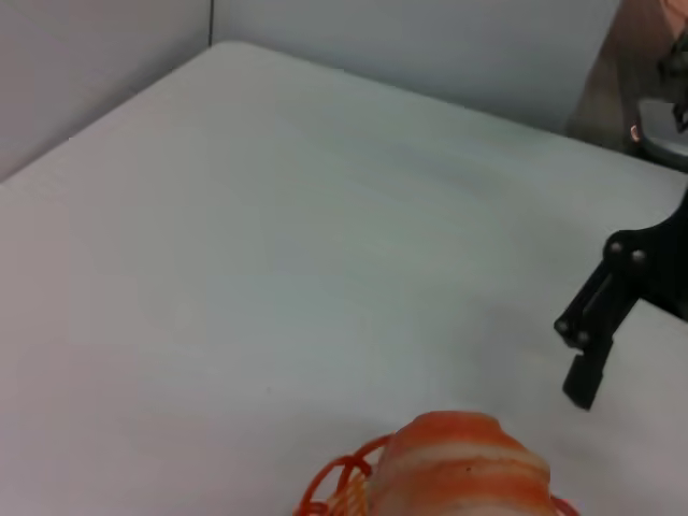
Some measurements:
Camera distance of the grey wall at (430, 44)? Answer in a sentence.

Relative to the camera, the grey wall at (430, 44) sits at a depth of 64.4cm.

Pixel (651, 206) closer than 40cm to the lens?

no

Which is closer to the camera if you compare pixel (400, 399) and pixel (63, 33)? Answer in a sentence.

In this photo, of pixel (400, 399) and pixel (63, 33), the one closer to the camera is pixel (400, 399).

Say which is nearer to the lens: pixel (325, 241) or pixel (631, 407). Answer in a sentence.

Comparing how far pixel (325, 241) and pixel (631, 407) are from the camera, the nearer is pixel (631, 407).

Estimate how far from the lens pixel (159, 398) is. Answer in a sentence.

Measured from the camera, pixel (159, 398) is 31.9cm away.

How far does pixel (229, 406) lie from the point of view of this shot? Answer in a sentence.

From the viewpoint of this photo, pixel (229, 406) is 32.2cm away.

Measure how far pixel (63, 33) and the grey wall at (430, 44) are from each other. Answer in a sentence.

From pixel (63, 33) to the grey wall at (430, 44) it is 34.5cm.

